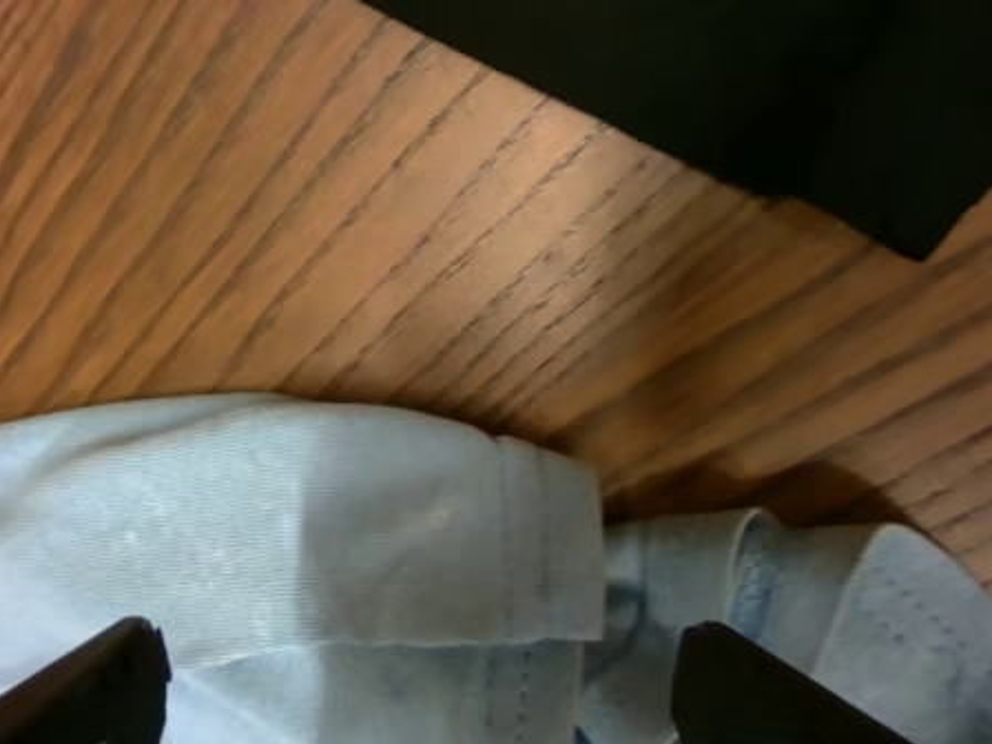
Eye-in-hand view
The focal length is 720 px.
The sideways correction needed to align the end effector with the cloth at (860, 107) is six centimetres right.
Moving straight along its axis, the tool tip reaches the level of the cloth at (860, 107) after four centimetres.
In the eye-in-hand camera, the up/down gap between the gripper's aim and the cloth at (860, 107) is seven centimetres up.
